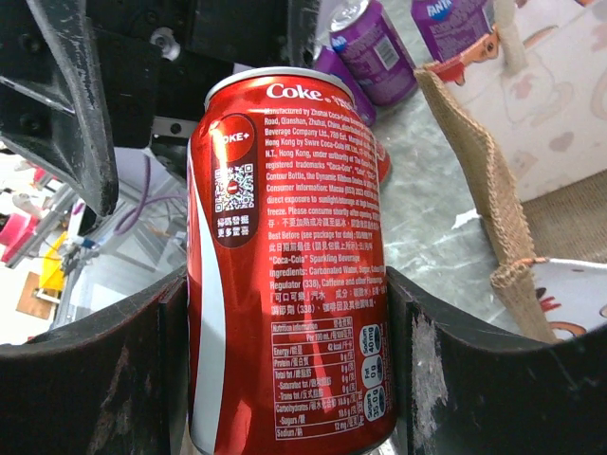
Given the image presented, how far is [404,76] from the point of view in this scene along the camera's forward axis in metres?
0.416

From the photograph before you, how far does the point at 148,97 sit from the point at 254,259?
120mm

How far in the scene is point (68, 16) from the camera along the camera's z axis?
0.396ft

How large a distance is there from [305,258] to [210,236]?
0.088 ft

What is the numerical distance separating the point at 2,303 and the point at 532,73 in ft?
10.604

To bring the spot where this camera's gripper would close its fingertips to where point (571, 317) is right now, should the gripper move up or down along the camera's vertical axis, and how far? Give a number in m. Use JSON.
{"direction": "down", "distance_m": 0.026}

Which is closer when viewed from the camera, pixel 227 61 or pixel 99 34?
pixel 99 34

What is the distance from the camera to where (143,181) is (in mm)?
760

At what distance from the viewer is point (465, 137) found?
0.180 meters

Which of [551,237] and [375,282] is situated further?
[551,237]

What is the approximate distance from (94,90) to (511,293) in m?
0.153

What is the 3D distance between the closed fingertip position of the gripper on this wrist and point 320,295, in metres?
0.055

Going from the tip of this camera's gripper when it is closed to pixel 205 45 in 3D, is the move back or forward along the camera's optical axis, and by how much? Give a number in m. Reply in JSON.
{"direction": "forward", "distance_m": 0.028}

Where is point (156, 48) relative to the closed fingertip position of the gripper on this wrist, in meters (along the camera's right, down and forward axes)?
(-0.067, -0.096, 0.017)

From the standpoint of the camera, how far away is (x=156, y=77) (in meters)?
0.171

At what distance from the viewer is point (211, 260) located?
9.9 cm

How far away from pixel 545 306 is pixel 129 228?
0.798m

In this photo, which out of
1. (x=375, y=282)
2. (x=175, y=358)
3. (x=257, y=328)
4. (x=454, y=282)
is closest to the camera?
(x=175, y=358)

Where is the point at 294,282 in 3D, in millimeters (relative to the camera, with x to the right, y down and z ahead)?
(-4, 14, 94)

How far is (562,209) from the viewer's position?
0.890ft

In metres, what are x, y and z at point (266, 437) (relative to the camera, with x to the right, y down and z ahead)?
(-0.008, 0.040, 0.069)

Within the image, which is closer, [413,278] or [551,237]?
[551,237]

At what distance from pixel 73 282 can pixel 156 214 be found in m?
0.254

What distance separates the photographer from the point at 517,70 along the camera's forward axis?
0.207 m

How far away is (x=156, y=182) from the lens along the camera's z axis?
0.774m

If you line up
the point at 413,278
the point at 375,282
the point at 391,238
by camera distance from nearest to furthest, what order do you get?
the point at 375,282 → the point at 413,278 → the point at 391,238

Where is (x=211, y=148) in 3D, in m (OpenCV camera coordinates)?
(-0.028, -0.022, 0.106)
